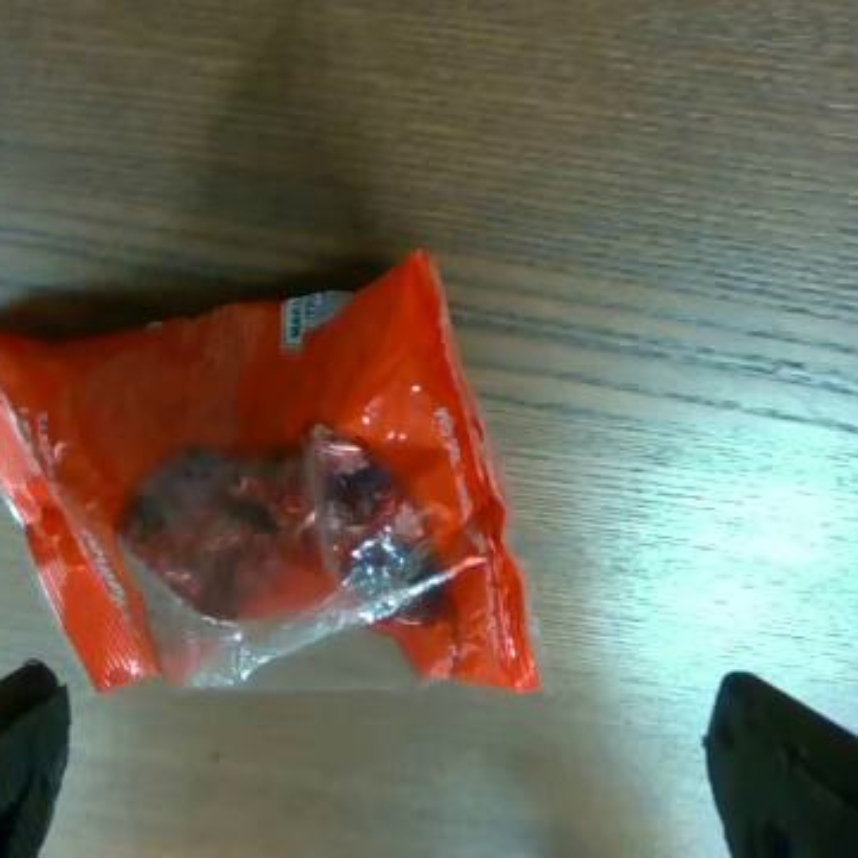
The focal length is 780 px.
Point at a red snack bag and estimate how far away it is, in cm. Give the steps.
Position in the image: (234, 454)
Endpoints: (184, 320), (248, 674)
Size in the image = sqrt((248 - 184)**2 + (674 - 320)**2) = 360 px
Actual size ~ 8.3 cm
Distance from the camera = focal length * actual size / size in the image = 780 * 8.3 / 360 = 18.0 cm
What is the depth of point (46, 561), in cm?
19.1
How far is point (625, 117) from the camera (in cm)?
16.2
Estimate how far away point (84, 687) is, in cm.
27.0
